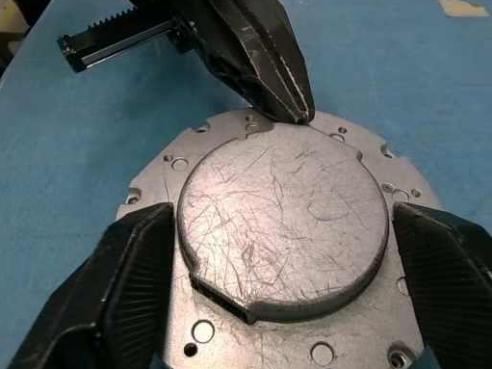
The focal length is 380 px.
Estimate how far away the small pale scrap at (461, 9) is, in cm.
22.0
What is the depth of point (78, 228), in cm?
16.2
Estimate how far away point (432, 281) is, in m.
0.08
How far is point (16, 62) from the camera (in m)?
0.24
